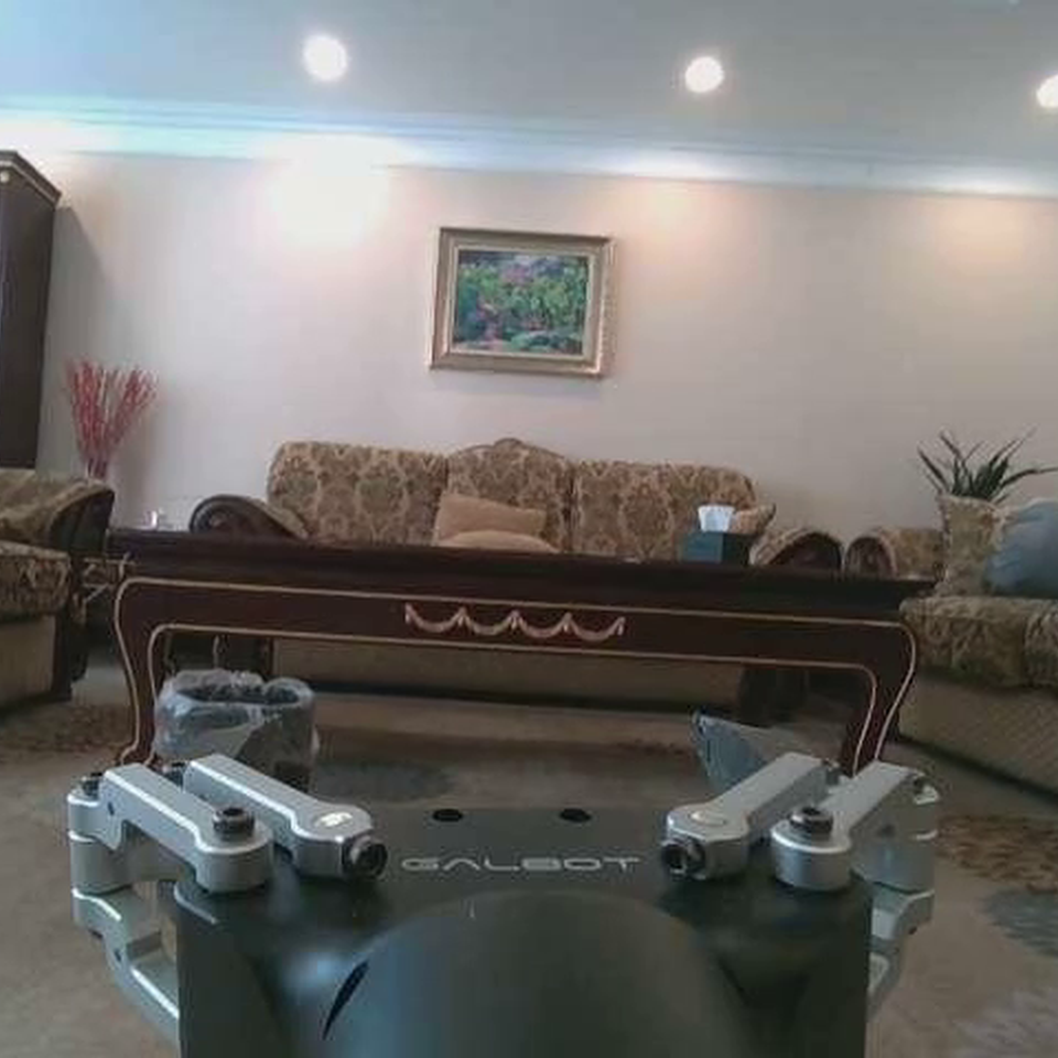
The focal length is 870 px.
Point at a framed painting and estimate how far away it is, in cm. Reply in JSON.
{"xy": [525, 296], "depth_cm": 400.1}
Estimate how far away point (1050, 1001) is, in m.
1.026
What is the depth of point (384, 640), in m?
1.809
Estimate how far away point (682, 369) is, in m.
3.985
